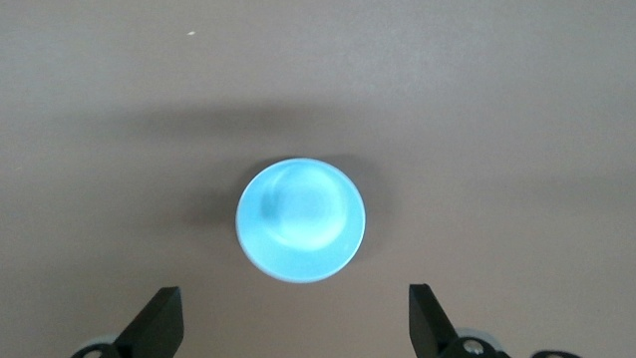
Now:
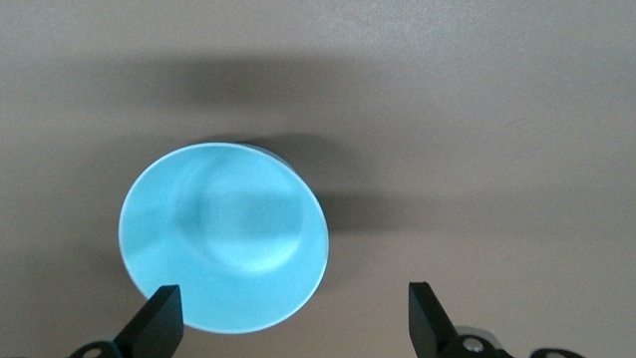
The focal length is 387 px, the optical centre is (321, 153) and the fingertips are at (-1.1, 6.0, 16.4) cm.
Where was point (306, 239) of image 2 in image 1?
[350, 221]
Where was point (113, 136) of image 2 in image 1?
[221, 159]
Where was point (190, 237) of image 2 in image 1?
[271, 224]
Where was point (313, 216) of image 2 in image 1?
[355, 207]
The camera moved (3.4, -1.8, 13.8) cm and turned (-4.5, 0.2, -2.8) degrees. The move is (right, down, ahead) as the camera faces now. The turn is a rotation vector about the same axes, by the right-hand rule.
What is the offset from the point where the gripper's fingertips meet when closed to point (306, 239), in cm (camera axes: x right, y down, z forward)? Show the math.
Same point in image 1: (350, 221)
Lens distortion: small
With the camera's turn undone = (350, 221) rotated by (4.5, -0.2, 2.8) degrees = (346, 191)
Parallax in y = 191 − 239 = -48 px
Pixels from centre = 191 − 153 = 38 px
Depth = (focal length × move down − pixels from centre × move ahead) / parallax = (387 × (-1.8) − 38 × 13.8) / (-48) = (-696.6 − 524.4) / (-48) = -1221 / (-48) = 25.4 cm
Right of the camera = (x − centre x) × depth / focal length = (306 − 321) × 25.4 / 387 = -1.0 cm
Down from the camera = (y − centre y) × depth / focal length = (239 − 153) × 25.4 / 387 = 5.6 cm
From the fingertips = (right, down, depth) − fingertips = (-1.0, 5.6, 25.4) − (-1.1, 6.0, 16.4) = (0.1, -0.4, 9.0) cm
Would the fingertips close on that exact spot? no
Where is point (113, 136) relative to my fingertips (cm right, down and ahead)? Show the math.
Same point in image 1: (221, 159)
Lens distortion: small
With the camera's turn undone = (221, 159) rotated by (4.5, -0.2, 2.8) degrees = (220, 124)
Parallax in x = 220 − 113 = 107 px
Pixels from centre = 220 − 321 = -101 px
Depth = (focal length × move right − pixels from centre × move ahead) / parallax = (387 × 3.4 − (-101) × 13.8) / 107 = (1315.8 − (-1393.8)) / 107 = 2709.6 / 107 = 25.3 cm
Right of the camera = (x − centre x) × depth / focal length = (113 − 321) × 25.3 / 387 = -13.6 cm
Down from the camera = (y − centre y) × depth / focal length = (136 − 153) × 25.3 / 387 = -1.1 cm
From the fingertips = (right, down, depth) − fingertips = (-13.6, -1.1, 25.3) − (-1.1, 6.0, 16.4) = (-12.5, -7.1, 8.9) cm
Would the fingertips close on that exact spot? no
